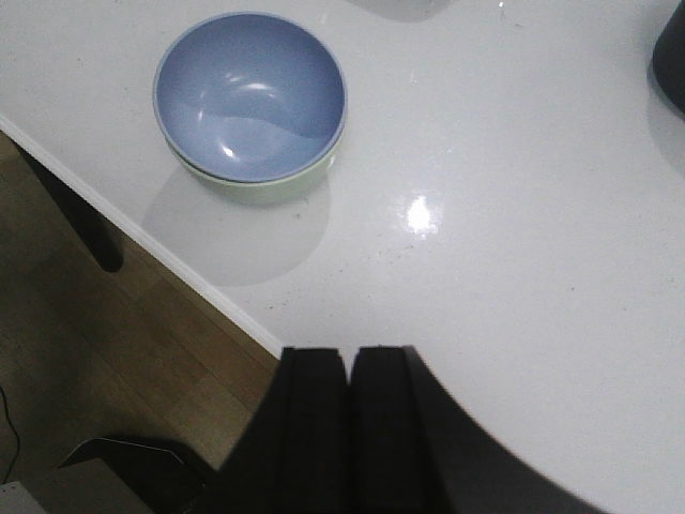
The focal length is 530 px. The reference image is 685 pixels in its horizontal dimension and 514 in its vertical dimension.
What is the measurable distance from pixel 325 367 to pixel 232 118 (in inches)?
13.88

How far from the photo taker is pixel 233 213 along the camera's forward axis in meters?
0.410

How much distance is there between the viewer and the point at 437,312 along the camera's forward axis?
37.3 cm

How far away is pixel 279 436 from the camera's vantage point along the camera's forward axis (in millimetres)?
85

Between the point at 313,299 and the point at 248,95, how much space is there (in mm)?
175

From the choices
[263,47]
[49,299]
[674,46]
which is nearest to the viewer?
[263,47]

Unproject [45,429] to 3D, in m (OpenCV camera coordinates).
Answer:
(-0.586, 0.370, 1.062)

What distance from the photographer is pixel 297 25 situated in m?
0.389

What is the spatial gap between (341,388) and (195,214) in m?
0.333

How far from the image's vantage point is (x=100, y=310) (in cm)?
118.9

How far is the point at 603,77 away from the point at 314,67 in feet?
0.912

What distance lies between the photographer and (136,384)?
1.110m

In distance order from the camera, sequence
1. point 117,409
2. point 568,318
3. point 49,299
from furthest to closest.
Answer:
point 49,299, point 117,409, point 568,318

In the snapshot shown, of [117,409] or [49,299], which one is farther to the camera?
[49,299]

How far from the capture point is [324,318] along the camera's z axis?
1.212ft

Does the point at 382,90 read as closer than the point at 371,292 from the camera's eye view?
No

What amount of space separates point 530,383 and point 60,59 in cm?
48.3

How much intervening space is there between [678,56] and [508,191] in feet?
0.643

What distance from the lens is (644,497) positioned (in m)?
0.318

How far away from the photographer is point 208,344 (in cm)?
115.2

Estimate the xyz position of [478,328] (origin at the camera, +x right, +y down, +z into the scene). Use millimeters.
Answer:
(97, 58, 368)

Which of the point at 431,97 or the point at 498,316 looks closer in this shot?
the point at 498,316

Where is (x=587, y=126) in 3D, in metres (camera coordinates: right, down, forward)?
(0.215, -0.102, 0.461)
